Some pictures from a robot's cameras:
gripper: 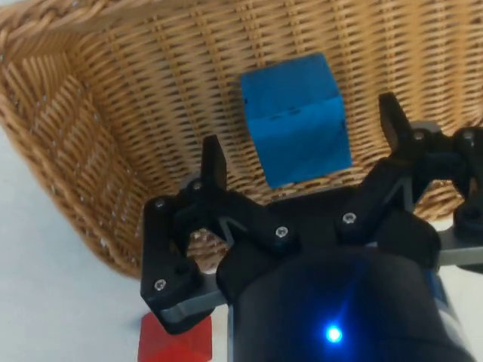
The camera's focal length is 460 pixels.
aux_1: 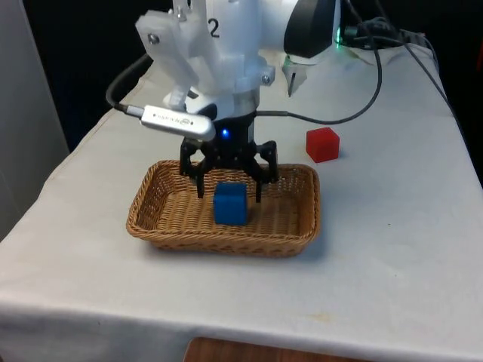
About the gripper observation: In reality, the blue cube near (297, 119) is 5 cm wide.
